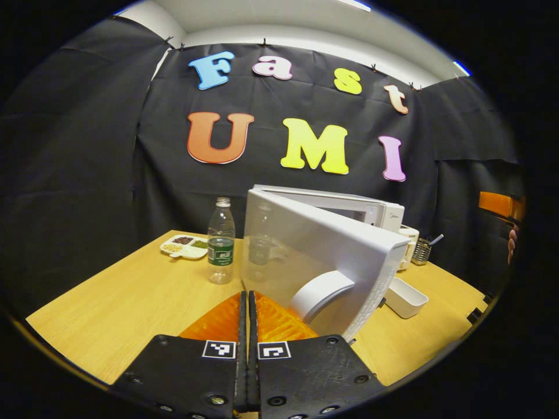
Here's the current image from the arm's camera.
Estimate depth: point (151, 248).
a) 690 mm
b) 461 mm
b) 461 mm
Can you estimate how far point (383, 279) is from point (353, 268)?
a) 6 mm
b) 12 mm
c) 25 mm
d) 3 mm
c) 25 mm
Need to know the nearer one: point (383, 279) or point (333, 230).
a) point (333, 230)
b) point (383, 279)
b) point (383, 279)
